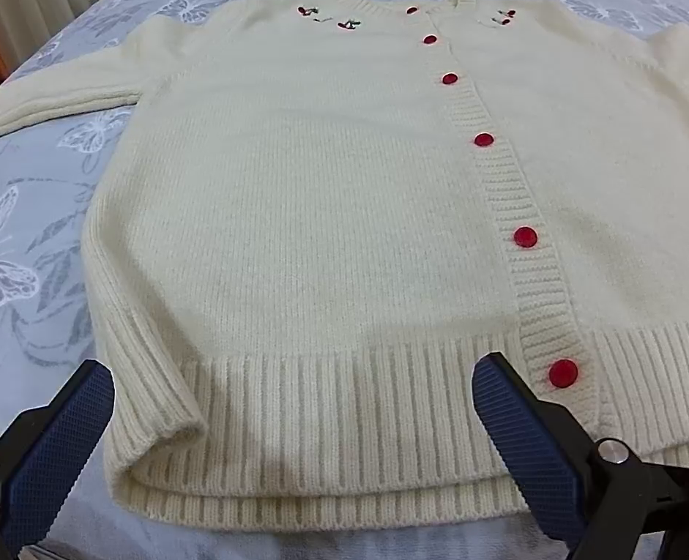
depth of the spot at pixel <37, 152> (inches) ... 12.5
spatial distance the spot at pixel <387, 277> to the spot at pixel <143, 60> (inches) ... 13.5
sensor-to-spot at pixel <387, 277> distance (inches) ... 8.5
